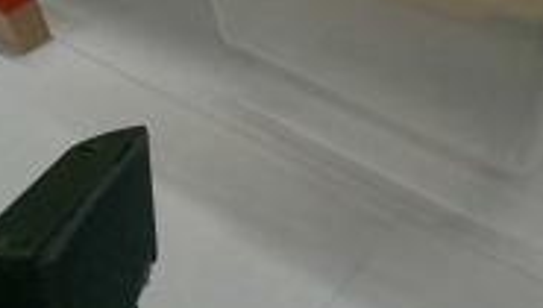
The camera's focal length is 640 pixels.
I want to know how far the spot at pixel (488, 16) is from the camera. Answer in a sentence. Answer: The spot at pixel (488, 16) sits about 143 mm away.
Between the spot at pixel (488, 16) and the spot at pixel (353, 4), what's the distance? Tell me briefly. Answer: Around 38 mm, point to point.
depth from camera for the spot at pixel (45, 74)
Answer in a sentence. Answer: It's 264 mm away.
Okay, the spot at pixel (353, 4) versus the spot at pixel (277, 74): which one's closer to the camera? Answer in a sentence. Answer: The spot at pixel (353, 4) is closer to the camera.
